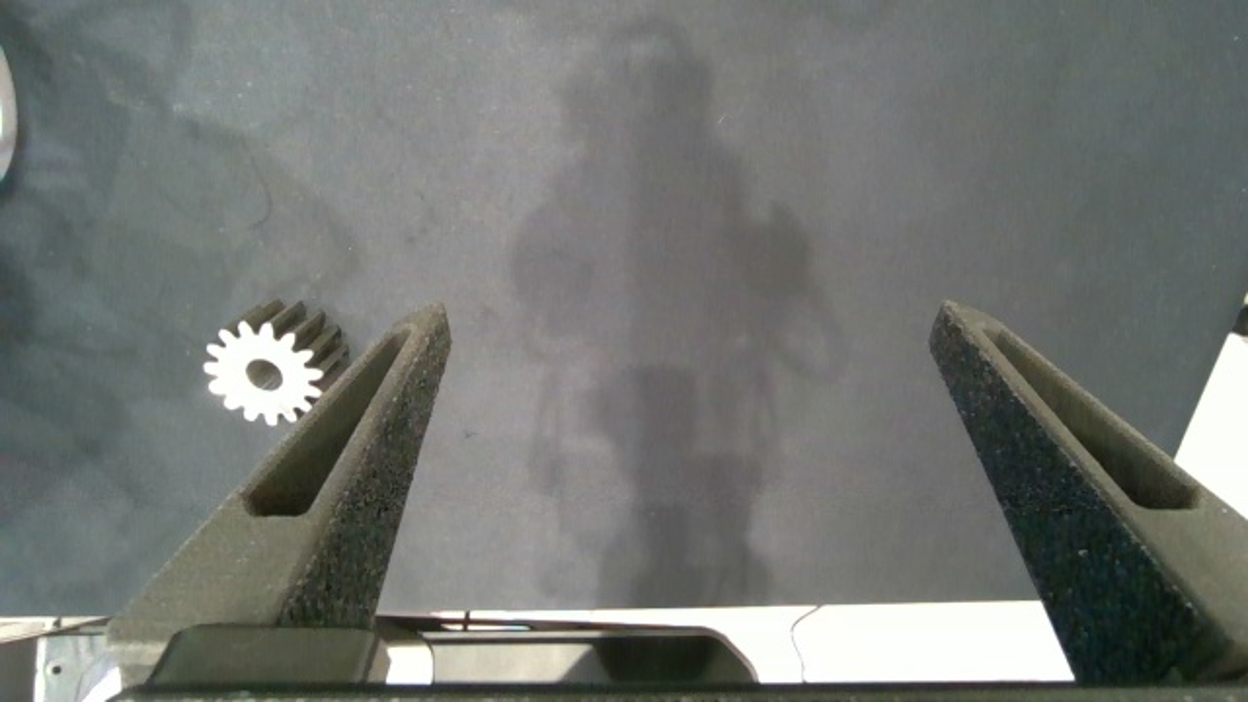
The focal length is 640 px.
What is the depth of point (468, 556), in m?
0.355
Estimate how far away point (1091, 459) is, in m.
0.084
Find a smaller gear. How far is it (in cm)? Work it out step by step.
Position in the image: (279, 353)
Opposite edges: (226, 408), (321, 312)
Span in the image = sqrt((321 - 226)^2 + (408 - 312)^2) = 135 px
Real span: about 5.8 cm
Depth = focal length * real span / span in the image = 640 * 5.8 / 135 = 27.5 cm
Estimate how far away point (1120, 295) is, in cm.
30.2
